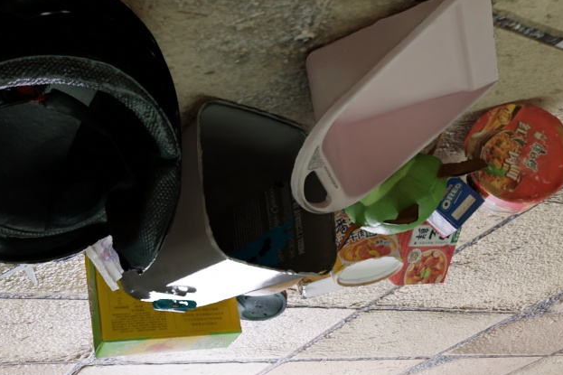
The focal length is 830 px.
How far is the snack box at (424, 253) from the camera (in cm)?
134.0
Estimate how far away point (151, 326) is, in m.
1.186
